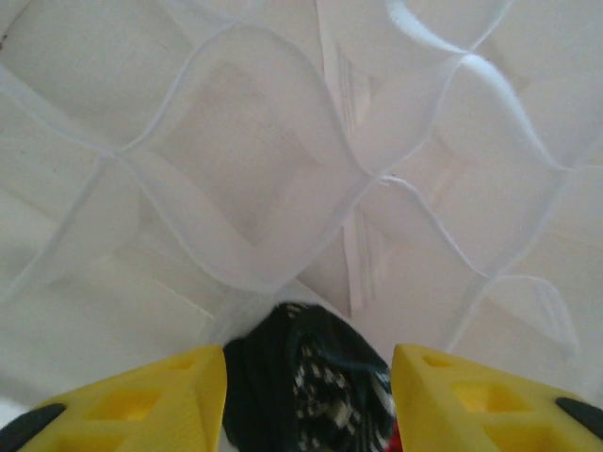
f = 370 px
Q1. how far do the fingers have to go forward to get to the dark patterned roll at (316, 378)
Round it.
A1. Approximately 0.04 m.

